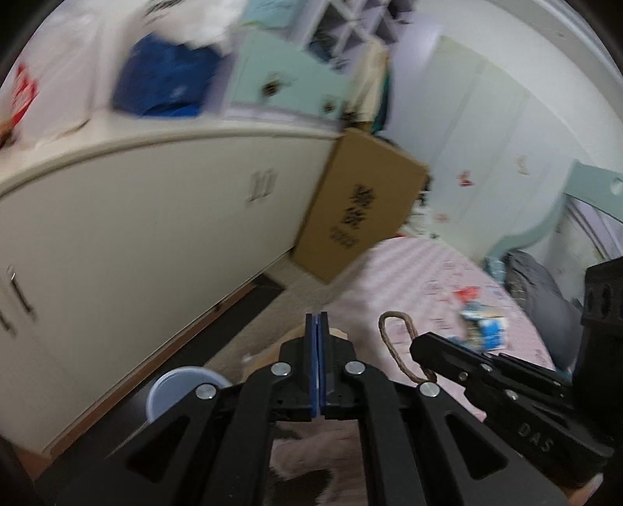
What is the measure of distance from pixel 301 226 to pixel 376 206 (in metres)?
0.441

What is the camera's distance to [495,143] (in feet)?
3.864

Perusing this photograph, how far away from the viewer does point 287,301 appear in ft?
3.913

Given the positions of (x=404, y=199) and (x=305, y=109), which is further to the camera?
(x=404, y=199)

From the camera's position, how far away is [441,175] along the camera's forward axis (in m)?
1.480

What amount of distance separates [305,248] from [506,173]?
5.103 feet

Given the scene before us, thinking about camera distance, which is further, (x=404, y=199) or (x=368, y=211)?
(x=368, y=211)

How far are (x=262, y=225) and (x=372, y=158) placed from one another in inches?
22.84

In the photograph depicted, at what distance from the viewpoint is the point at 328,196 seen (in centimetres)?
118.0

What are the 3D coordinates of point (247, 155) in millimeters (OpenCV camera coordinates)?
(-183, -287, 598)

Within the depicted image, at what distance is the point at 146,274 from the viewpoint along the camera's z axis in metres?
0.485

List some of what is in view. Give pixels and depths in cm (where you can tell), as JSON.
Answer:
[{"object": "cardboard box", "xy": [358, 210], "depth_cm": 114.6}, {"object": "pale blue bin", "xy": [183, 389]}]

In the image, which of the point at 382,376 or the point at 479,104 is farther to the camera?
the point at 479,104

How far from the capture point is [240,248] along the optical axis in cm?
87.0

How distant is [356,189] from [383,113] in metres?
0.545

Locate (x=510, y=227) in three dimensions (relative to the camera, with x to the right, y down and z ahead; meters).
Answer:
(1.507, -0.247, 1.358)

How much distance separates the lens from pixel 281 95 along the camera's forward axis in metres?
0.673

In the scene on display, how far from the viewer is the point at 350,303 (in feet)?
0.967
